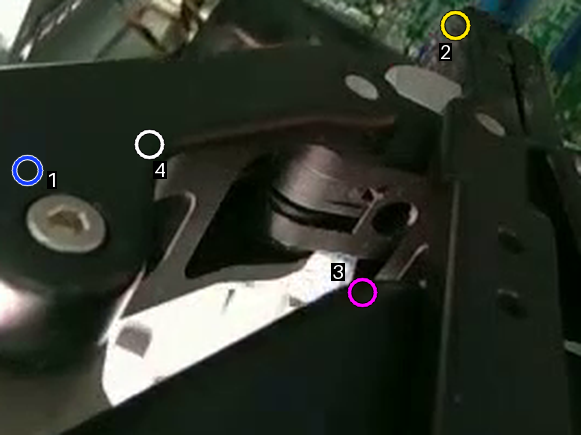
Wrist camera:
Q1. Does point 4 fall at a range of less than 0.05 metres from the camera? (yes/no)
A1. No.

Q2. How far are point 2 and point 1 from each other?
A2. It's about 0.098 metres.

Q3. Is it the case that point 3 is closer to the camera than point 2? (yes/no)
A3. Yes.

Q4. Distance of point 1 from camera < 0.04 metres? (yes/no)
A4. No.

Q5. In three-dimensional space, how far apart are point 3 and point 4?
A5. Straight line: 0.027 metres.

